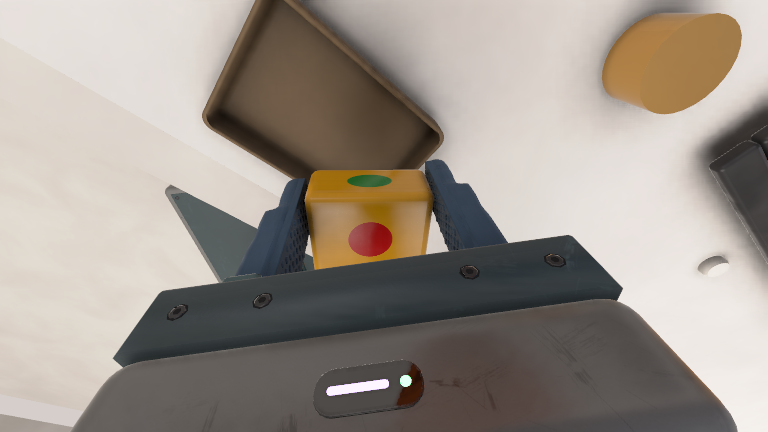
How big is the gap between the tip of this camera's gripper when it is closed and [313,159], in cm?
7.9

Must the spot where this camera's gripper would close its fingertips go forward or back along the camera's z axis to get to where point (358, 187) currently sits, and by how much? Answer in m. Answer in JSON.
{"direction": "back", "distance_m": 0.024}

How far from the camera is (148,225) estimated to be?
3.857 feet

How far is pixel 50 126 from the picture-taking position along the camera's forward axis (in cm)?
94.4

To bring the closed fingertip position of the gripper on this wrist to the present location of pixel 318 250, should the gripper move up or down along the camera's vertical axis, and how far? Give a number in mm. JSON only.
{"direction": "down", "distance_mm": 34}

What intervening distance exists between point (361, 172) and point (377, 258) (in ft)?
0.148

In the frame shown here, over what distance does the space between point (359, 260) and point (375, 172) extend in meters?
0.046

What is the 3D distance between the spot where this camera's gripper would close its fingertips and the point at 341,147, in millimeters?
69

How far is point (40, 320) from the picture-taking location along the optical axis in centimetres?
145.7

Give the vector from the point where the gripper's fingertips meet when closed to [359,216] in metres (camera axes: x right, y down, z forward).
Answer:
(-0.003, 0.017, -0.025)

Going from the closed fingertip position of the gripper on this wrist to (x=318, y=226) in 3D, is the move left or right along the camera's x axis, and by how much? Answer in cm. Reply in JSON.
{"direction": "left", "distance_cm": 2.2}

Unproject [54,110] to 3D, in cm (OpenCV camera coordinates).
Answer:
(-21.8, -7.0, 19.7)

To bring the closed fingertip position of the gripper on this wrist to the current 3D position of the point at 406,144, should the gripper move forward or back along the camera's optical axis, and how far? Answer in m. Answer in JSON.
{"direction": "forward", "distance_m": 0.057}

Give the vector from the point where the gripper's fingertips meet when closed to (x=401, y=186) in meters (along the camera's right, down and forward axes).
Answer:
(0.017, 0.003, -0.022)

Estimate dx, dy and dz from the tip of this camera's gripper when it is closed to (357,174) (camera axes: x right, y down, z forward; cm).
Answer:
(-0.5, -0.4, -1.3)

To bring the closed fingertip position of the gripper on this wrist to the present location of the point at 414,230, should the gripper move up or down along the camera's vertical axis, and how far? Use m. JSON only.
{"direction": "down", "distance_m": 0.024}

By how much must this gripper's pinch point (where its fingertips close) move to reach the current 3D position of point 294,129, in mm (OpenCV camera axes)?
(-54, -44, 47)

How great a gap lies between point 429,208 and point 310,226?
0.057 m

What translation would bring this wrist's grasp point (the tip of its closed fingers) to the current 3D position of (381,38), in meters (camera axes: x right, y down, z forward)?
(0.007, -0.093, 0.020)

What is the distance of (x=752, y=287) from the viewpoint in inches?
13.53
